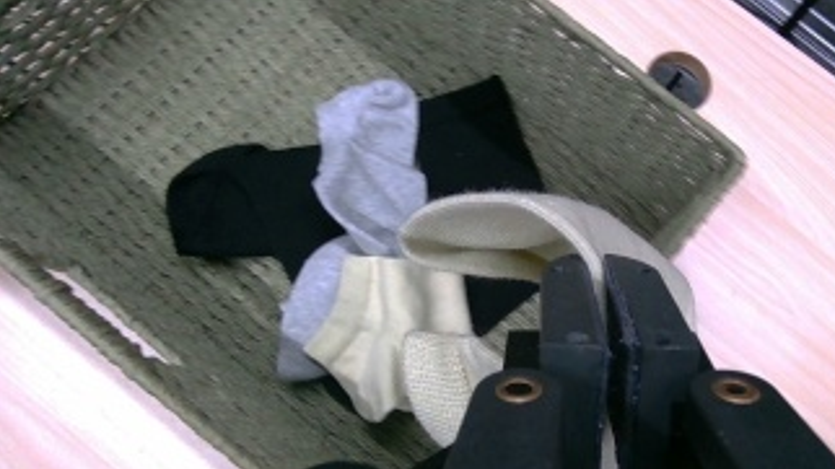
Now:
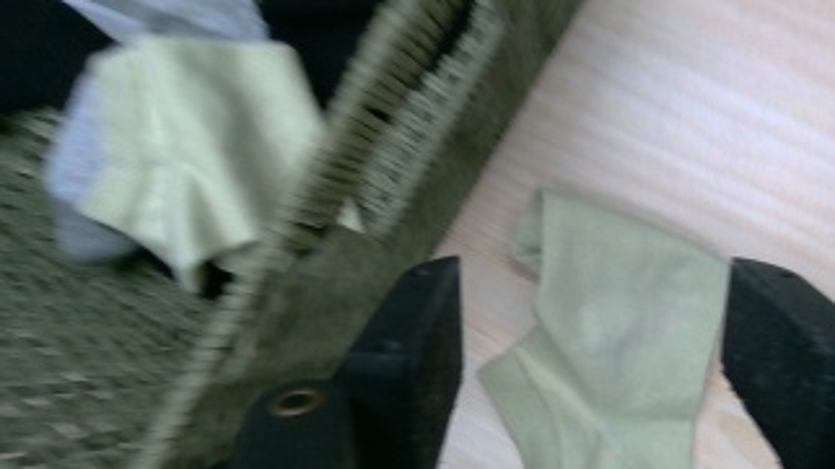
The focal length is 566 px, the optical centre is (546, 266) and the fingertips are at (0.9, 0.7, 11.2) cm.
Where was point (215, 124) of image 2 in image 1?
[415, 315]
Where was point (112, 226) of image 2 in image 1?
[319, 361]
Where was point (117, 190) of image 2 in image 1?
[332, 340]
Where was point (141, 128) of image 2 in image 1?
[363, 307]
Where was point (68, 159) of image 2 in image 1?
[298, 311]
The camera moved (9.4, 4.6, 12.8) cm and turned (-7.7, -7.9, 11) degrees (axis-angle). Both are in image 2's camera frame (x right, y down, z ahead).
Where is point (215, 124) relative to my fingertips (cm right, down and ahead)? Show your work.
Same point in image 1: (415, 315)
Lens distortion: small
Corrected for the turn = (415, 315) rotated by (7.7, 7.9, -11) degrees = (499, 255)
Disparity in x = 499 - 215 = 284 px
Pixels from centre = 499 - 546 = -47 px
Depth = (focal length × move right - pixels from centre × move ahead) / disparity = (566 × 9.4 - (-47) × 12.8) / 284 = (5320.4 - (-601.6)) / 284 = 5922 / 284 = 20.9 cm
Right of the camera ≈ -12.4 cm
Down from the camera ≈ -5.3 cm
Offset = (right, down, depth) - fingertips = (-12.4, -5.3, 20.9) - (0.9, 0.7, 11.2) = (-13.3, -6.0, 9.7) cm
Between the fingers? no
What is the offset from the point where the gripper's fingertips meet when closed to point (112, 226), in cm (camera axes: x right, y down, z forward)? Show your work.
Same point in image 1: (319, 361)
Lens distortion: small
Corrected for the turn = (319, 361) rotated by (7.7, 7.9, -11) degrees = (422, 314)
Disparity in x = 422 - 112 = 310 px
Pixels from centre = 422 - 546 = -124 px
Depth = (focal length × move right - pixels from centre × move ahead) / disparity = (566 × 9.4 - (-124) × 12.8) / 310 = (5320.4 - (-1587.2)) / 310 = 6907.6 / 310 = 22.3 cm
Right of the camera ≈ -17.3 cm
Down from the camera ≈ -1.6 cm
Offset = (right, down, depth) - fingertips = (-17.3, -1.6, 22.3) - (0.9, 0.7, 11.2) = (-18.2, -2.3, 11.1) cm
Between the fingers? no
